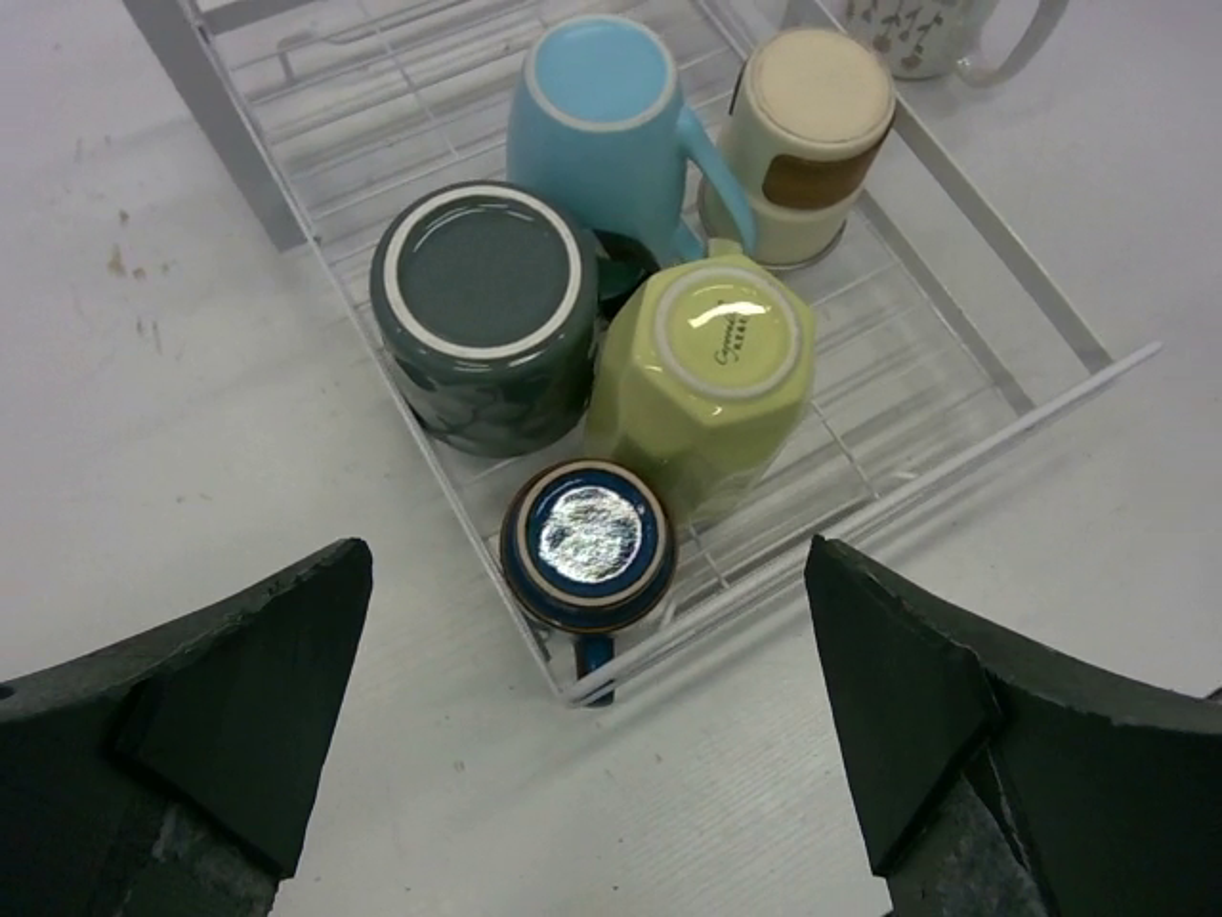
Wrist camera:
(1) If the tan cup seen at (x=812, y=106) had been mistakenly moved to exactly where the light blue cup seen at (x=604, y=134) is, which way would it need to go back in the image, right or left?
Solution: Right.
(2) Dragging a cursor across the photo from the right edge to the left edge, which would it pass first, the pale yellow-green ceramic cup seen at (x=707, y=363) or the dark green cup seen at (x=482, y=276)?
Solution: The pale yellow-green ceramic cup.
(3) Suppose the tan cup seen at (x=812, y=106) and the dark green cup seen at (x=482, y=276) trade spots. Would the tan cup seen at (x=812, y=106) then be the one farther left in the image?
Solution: Yes.
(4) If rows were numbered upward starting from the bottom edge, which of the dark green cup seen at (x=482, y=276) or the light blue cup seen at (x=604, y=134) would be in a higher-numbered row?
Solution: The light blue cup.
